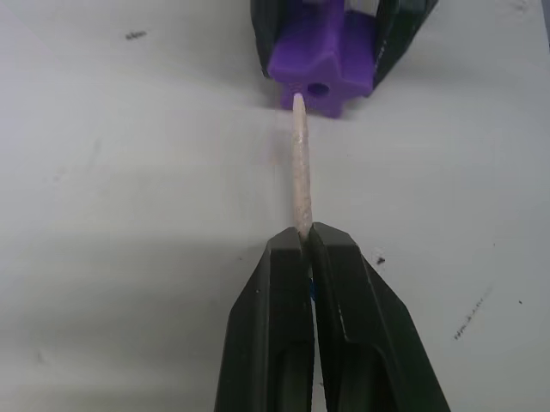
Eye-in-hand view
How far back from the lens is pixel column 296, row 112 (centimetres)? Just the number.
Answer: 11.8
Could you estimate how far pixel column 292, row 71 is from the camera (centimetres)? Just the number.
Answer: 10.8
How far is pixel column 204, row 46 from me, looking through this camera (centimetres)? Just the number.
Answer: 13.2
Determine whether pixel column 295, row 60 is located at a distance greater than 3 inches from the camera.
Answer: yes
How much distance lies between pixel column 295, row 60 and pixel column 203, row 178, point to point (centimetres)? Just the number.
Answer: 4.9
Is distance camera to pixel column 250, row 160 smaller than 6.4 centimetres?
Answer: no
